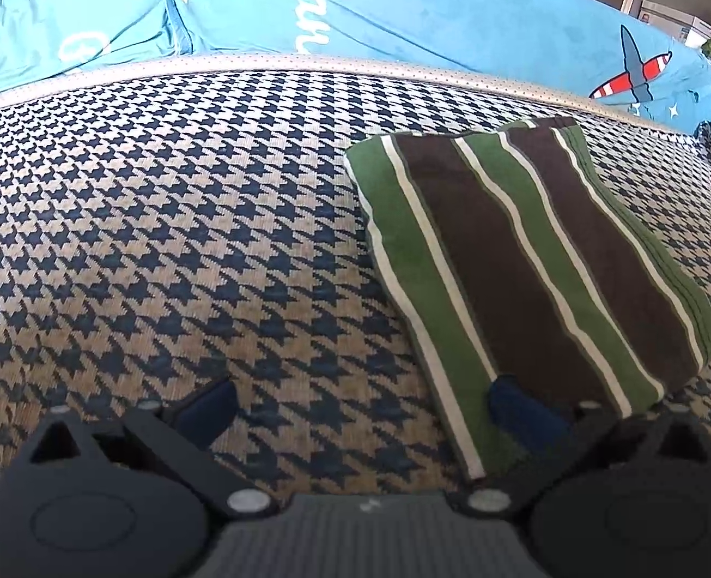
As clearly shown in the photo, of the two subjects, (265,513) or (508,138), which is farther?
(508,138)

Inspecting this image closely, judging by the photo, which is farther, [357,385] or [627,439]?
[357,385]

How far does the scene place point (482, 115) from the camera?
0.395m

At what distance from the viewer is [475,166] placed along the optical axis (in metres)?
0.256

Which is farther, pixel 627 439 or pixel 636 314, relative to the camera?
pixel 636 314

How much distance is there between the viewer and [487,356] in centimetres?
18.7

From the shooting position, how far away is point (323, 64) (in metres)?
0.426

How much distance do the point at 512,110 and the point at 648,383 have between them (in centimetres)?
36.1

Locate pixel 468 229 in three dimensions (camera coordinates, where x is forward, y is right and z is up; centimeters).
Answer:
(23.3, 6.7, 3.5)

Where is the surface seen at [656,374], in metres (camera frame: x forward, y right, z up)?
(0.177, 0.167, -0.048)

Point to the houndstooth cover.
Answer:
(141, 237)

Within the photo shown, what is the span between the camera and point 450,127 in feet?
1.177

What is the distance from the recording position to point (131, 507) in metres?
0.053

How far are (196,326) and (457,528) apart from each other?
17.0cm

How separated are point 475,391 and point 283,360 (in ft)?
0.294

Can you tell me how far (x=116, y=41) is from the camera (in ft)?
1.223

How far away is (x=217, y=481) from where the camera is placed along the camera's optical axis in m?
0.065

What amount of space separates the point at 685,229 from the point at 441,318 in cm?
32.2
